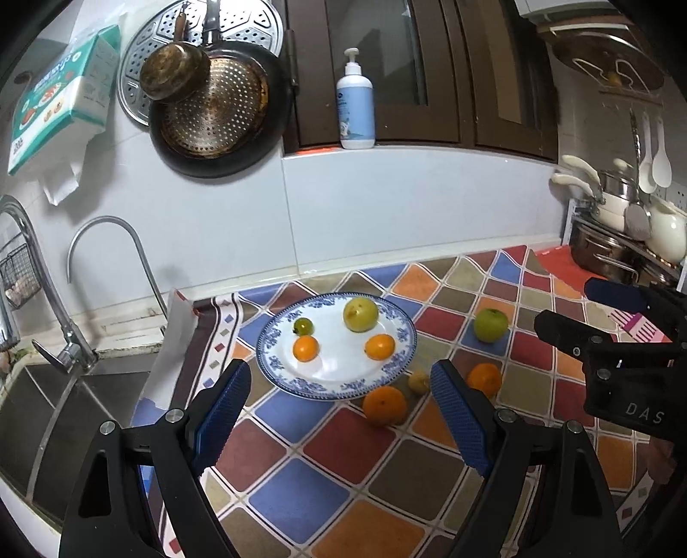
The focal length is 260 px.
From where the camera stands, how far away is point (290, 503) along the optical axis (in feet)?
0.56

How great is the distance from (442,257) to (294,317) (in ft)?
0.97

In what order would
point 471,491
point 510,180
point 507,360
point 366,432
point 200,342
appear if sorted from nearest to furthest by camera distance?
1. point 471,491
2. point 366,432
3. point 507,360
4. point 200,342
5. point 510,180

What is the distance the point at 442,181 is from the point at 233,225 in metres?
0.37

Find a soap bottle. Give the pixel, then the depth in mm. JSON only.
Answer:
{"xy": [354, 103], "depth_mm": 339}

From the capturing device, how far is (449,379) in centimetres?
9.2

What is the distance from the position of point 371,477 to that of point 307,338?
187 mm

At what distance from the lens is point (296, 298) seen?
1.439 ft

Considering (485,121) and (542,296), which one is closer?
(542,296)

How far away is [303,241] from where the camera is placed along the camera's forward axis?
0.43m

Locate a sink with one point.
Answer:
(64, 412)

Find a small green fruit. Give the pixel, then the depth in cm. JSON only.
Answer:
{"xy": [302, 326], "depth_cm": 36.5}

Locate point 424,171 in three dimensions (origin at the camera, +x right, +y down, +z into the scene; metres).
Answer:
(0.148, -0.210, 0.412)

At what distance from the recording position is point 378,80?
0.38 meters

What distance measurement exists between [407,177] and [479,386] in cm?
34.5

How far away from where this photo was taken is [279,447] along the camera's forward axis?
8.85 inches

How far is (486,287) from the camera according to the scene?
0.44 m

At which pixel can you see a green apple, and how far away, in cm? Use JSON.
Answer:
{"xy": [490, 325], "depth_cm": 30.3}

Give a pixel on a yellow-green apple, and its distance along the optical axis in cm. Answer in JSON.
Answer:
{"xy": [360, 315], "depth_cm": 35.0}

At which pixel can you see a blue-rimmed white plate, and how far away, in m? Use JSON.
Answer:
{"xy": [275, 365], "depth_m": 0.317}

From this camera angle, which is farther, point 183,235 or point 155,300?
point 155,300

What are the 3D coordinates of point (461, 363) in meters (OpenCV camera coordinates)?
(0.153, 0.091, 0.298)

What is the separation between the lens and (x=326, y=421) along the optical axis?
0.25m
